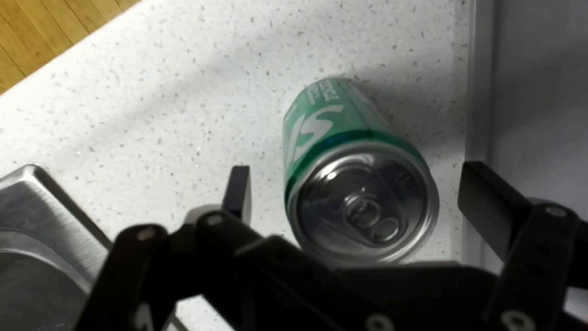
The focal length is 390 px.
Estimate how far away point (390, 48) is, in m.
0.23
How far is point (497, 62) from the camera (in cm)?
22.7
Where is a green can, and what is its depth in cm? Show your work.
Location: (355, 168)
Endpoints: (283, 174), (428, 168)
Apparent span = √((428 - 283)² + (174 - 168)²) = 145 px
Real span ≈ 5.2 cm
Depth = focal length × real span / apparent span = 390 × 5.2 / 145 = 14.0 cm
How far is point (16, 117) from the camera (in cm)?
24.5
